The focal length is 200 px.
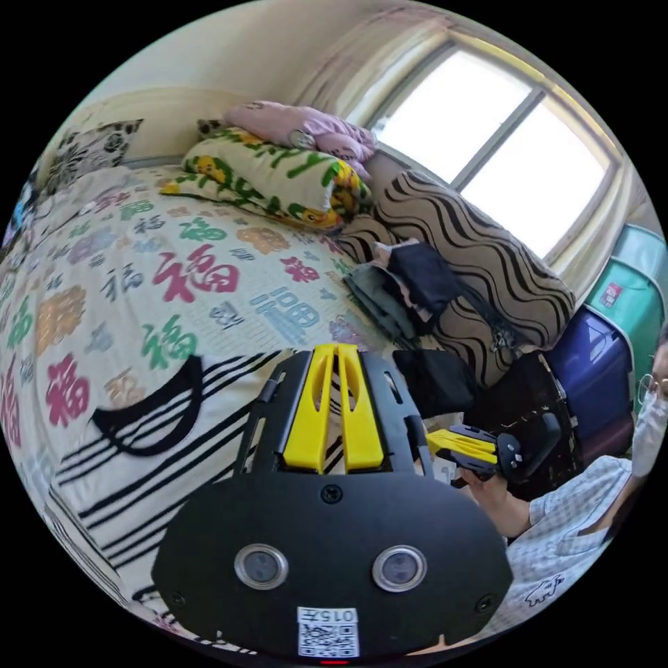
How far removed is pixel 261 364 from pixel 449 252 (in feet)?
2.77

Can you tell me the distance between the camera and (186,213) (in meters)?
0.51

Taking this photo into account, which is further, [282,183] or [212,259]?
[282,183]

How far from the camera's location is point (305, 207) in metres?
0.69

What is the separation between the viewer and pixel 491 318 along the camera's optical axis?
734mm

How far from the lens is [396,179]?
761 millimetres

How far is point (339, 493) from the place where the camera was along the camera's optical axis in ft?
0.15

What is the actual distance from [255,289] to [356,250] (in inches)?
23.33

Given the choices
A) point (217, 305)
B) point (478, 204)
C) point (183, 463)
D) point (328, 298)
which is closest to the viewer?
point (183, 463)

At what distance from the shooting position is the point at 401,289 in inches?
24.13

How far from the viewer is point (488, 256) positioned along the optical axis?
0.63 meters

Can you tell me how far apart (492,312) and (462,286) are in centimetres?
18.8

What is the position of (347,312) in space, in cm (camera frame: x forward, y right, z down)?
(61.2, 3.5, -8.7)

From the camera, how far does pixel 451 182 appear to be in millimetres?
865

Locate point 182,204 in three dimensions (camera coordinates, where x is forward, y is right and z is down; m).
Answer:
(0.534, -0.635, -0.563)

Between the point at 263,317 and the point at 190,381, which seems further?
the point at 263,317

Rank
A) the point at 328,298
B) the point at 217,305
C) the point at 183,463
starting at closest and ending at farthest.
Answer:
the point at 183,463, the point at 217,305, the point at 328,298

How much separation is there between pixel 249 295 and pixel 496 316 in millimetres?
985

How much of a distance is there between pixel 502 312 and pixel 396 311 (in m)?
0.54

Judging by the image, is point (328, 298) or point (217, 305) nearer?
point (217, 305)

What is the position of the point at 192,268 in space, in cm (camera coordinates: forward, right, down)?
(40.1, -36.7, -18.3)

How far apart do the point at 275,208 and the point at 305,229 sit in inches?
6.94

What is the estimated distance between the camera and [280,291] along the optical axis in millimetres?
509
